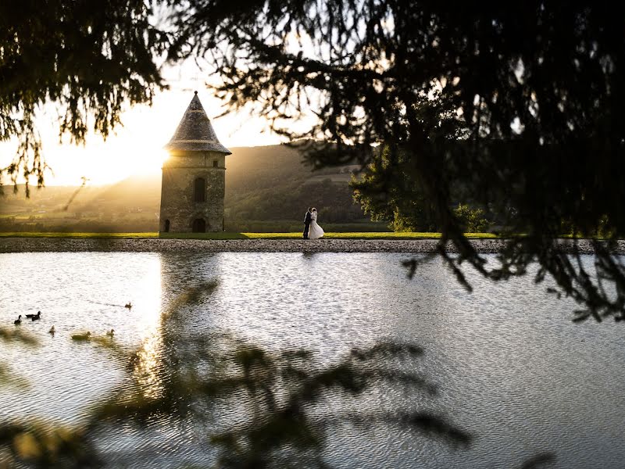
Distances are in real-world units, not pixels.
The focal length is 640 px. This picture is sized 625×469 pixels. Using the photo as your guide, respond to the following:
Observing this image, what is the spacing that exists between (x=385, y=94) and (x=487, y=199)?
0.66 metres

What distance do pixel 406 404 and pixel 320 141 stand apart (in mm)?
4026

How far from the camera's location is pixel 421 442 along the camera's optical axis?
217 inches

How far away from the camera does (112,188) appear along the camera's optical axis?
2.89 m

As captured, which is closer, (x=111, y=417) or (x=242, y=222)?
(x=111, y=417)

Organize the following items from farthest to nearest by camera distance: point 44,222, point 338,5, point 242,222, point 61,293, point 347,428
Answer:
point 242,222
point 61,293
point 347,428
point 338,5
point 44,222

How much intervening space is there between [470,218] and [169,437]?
32.6m

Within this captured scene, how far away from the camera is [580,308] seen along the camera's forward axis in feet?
36.7

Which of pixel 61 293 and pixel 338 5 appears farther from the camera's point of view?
pixel 61 293

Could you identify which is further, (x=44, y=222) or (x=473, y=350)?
(x=473, y=350)

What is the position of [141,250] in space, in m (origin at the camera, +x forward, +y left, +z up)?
(24.95, 6.71, -0.63)

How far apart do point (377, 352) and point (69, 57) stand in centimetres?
194

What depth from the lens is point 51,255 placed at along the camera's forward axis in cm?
2289

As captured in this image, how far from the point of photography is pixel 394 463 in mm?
5012

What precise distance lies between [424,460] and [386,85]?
3.36 meters

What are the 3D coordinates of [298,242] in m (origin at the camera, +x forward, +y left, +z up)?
(26.55, 0.57, -0.34)

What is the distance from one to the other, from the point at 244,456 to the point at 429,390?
706 millimetres

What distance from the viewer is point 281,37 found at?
3.21m

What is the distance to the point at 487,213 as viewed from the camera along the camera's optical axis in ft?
9.40

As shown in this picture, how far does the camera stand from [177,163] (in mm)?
35402

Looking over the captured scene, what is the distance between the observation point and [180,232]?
34.6 meters

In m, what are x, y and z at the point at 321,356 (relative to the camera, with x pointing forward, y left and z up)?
(7.61, -0.11, -1.46)

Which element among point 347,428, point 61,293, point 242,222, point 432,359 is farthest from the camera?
point 242,222
